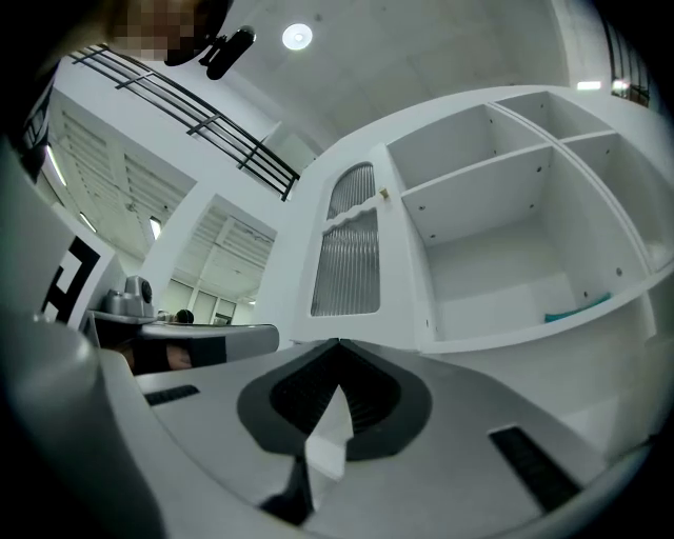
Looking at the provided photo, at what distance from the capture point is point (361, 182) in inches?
17.94

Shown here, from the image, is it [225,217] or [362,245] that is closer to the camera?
[362,245]

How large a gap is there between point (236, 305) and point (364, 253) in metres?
7.187

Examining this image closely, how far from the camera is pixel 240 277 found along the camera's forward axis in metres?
3.871

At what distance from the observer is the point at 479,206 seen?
1.007 feet

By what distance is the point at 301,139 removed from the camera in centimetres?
306.6

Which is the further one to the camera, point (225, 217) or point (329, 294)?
point (225, 217)

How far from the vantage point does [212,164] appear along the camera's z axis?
1244mm

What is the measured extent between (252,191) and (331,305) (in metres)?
1.842

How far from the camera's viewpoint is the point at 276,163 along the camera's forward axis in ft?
7.682

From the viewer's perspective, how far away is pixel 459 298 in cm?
36.6

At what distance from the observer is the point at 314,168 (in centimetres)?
199.7

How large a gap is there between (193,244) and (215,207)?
4.753 ft

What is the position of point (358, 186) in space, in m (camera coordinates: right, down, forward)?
(0.063, -0.240, 0.456)

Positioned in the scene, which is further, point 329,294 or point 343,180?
point 343,180

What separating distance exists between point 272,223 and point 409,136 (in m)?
1.644

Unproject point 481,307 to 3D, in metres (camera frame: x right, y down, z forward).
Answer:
(0.368, 0.110, 0.318)

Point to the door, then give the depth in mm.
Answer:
(348, 259), 358 mm
